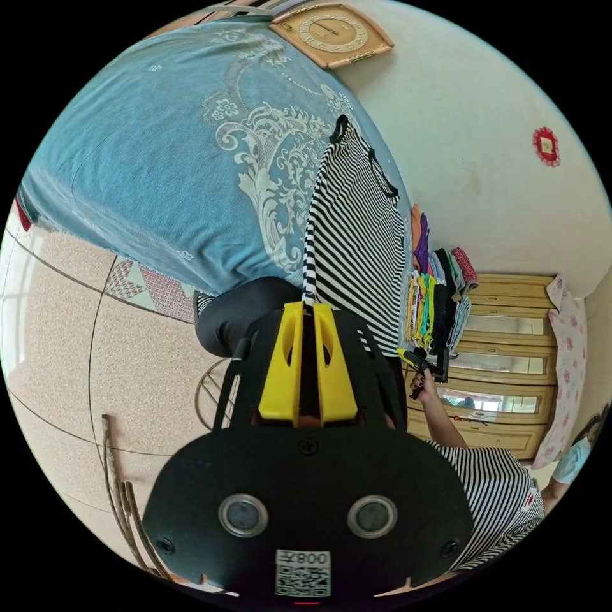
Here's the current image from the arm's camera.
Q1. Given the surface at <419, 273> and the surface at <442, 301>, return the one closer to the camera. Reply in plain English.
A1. That's the surface at <442, 301>.

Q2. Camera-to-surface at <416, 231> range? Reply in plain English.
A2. Close to 136.2cm.

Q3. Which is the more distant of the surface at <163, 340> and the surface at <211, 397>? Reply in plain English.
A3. The surface at <211, 397> is further away.

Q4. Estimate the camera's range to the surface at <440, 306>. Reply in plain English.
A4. It's roughly 111.0cm from the lens.

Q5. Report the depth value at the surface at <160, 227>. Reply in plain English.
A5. Around 20.3cm.

